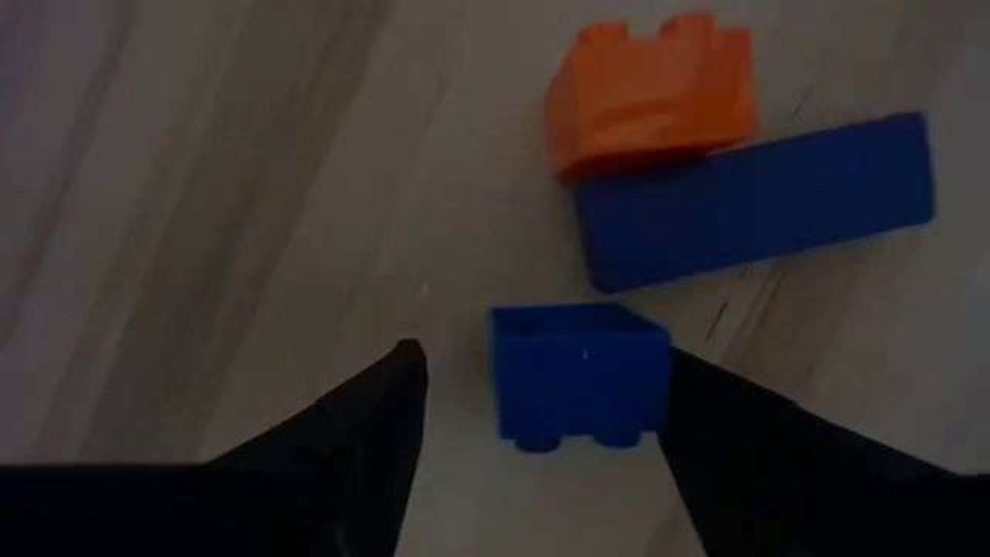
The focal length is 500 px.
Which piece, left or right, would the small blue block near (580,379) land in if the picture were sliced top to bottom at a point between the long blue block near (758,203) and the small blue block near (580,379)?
Left
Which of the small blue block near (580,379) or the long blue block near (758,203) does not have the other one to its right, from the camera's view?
The long blue block
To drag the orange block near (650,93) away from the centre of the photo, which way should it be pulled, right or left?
Right
